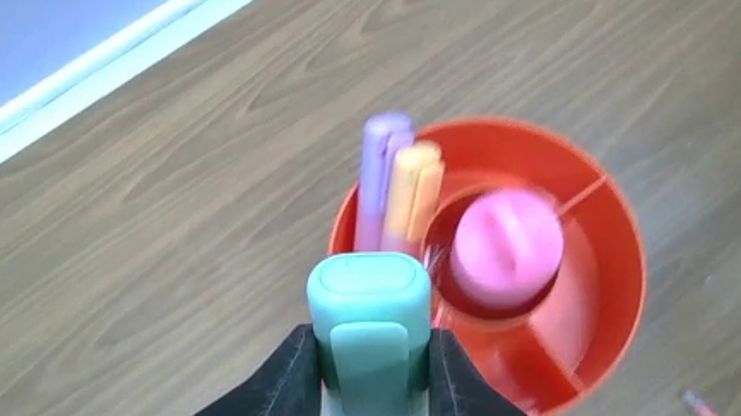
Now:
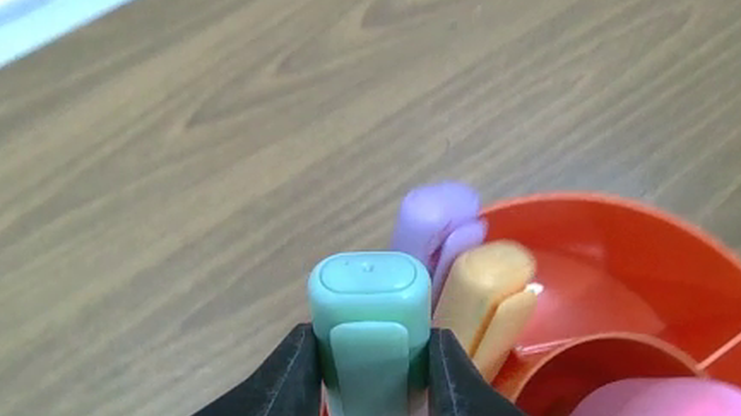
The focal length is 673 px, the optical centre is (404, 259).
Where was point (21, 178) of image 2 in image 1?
[145, 151]
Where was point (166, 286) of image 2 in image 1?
[241, 213]
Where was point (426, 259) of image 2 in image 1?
[380, 154]
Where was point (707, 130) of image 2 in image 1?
[610, 84]
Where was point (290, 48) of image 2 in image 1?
[313, 52]
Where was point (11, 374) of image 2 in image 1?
[147, 274]
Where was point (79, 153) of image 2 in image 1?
[181, 132]
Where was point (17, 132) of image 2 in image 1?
[141, 122]
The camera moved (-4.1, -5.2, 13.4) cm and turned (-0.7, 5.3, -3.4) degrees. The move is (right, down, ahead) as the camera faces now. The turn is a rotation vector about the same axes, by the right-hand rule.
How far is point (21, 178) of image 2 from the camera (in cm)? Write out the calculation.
In image 1: (145, 151)
Lens distortion: small
Without the rotation = (145, 151) rotated by (0.7, -5.3, 3.4) degrees = (78, 120)
Shift in y = 120 - 178 = -58 px
Pixels from centre = 120 - 259 = -139 px
Depth = (focal length * move down - pixels from centre * move ahead) / shift = (673 * (-5.2) - (-139) * 13.4) / (-58) = (-3499.6 - (-1862.6)) / (-58) = -1637 / (-58) = 28.2 cm
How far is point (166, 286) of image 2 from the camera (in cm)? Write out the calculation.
In image 1: (241, 213)
Lens distortion: small
Without the rotation = (241, 213) rotated by (0.7, -5.3, 3.4) degrees = (177, 192)
Shift in y = 192 - 286 = -94 px
Pixels from centre = 192 - 259 = -67 px
Depth = (focal length * move down - pixels from centre * move ahead) / shift = (673 * (-5.2) - (-67) * 13.4) / (-94) = (-3499.6 - (-897.8)) / (-94) = -2601.8 / (-94) = 27.7 cm
